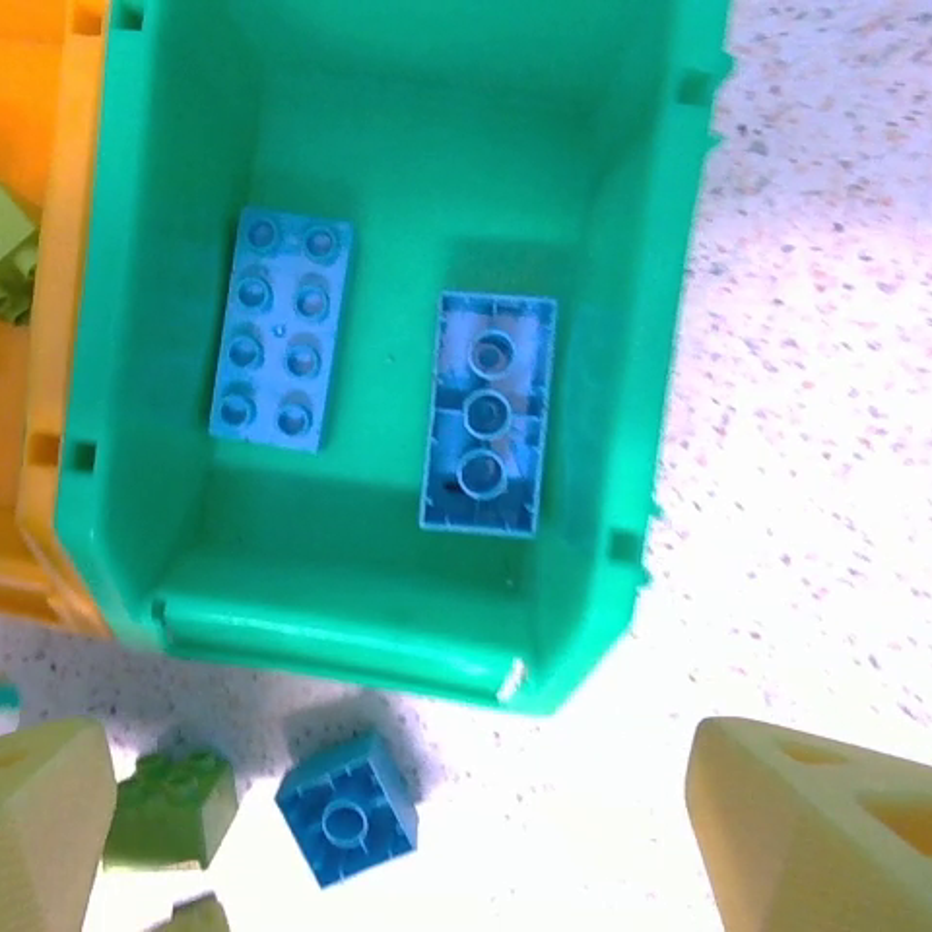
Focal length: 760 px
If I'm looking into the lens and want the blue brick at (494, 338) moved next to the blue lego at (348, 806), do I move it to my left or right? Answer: right
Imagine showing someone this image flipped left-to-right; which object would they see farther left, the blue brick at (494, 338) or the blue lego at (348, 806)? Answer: the blue brick
